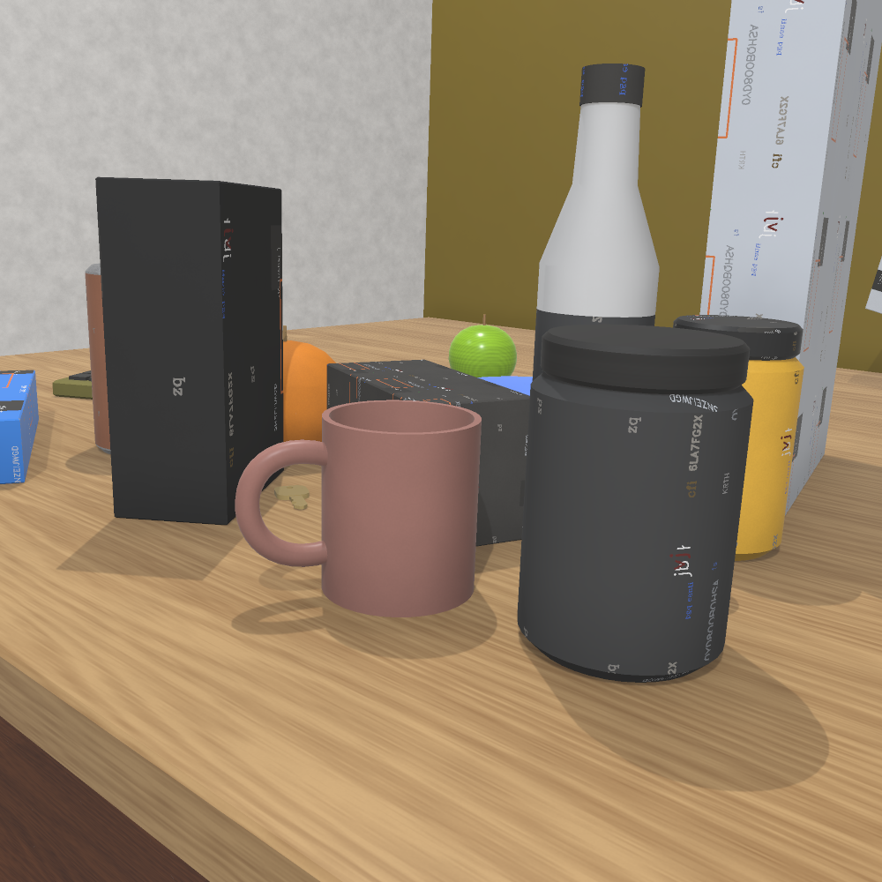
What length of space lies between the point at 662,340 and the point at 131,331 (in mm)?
267

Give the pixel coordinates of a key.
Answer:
(293, 495)

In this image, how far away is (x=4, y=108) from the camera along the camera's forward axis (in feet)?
11.020

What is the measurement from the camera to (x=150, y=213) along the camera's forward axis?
0.434 m

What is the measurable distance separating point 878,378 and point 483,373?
48.5cm

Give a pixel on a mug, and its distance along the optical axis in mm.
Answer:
(382, 505), 357 mm

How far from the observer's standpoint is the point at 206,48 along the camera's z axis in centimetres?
375.0

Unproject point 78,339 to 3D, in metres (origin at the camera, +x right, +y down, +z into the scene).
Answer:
(-1.483, -0.416, 3.690)

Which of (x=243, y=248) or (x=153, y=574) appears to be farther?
(x=243, y=248)

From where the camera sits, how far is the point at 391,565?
0.362 metres

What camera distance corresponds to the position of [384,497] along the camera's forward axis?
0.356 metres

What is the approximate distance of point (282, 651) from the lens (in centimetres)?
33.6

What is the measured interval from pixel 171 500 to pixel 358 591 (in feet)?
0.486

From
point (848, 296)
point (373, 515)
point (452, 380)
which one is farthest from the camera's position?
point (848, 296)

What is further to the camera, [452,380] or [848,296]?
[848,296]

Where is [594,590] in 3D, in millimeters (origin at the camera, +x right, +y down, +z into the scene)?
(53, 52, 311)

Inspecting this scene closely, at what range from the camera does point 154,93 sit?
3665 mm

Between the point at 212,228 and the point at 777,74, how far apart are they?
28.9 centimetres

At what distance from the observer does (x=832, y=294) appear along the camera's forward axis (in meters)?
0.556
